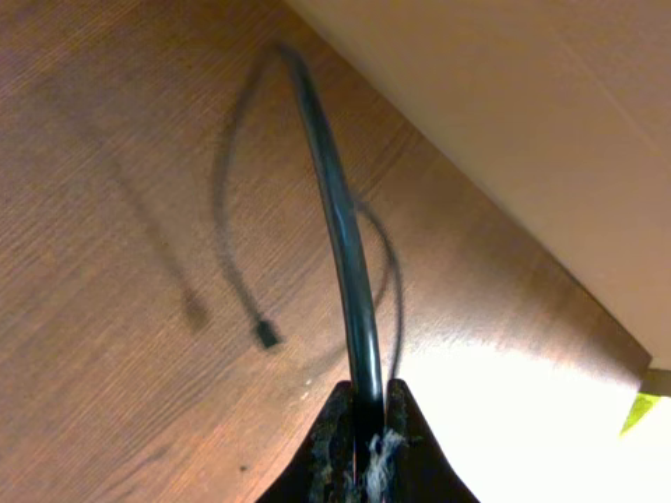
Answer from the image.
| greater camera distance (the surface at (450, 372), the surface at (71, 352)) | The surface at (450, 372). |
| closer to viewer the surface at (340, 87) vs the surface at (277, 443) | The surface at (277, 443). |
| the surface at (277, 443) distance from the surface at (71, 352) | 18.0 cm. |
| the surface at (439, 340) depth from viewpoint | 45.1 cm. |
